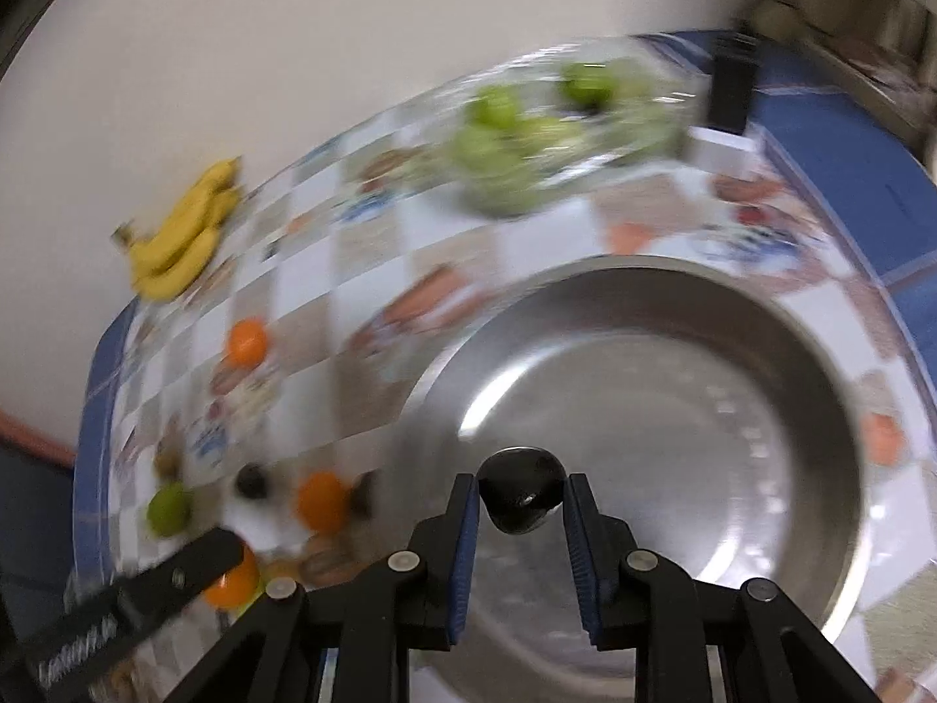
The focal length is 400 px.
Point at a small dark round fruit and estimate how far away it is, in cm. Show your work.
Location: (519, 489)
Endpoints: (505, 449), (541, 523)
Span in the image = sqrt((541 - 505)^2 + (523 - 449)^2) = 82 px
Physical span: about 2.8 cm
Depth = focal length * physical span / span in the image = 400 * 2.8 / 82 = 13.7 cm
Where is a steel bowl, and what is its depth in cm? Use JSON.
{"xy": [768, 430], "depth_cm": 17.4}
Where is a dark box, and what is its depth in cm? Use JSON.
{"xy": [730, 86], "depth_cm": 17.4}
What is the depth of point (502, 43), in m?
0.33
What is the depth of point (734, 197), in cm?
22.6
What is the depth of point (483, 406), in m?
0.21
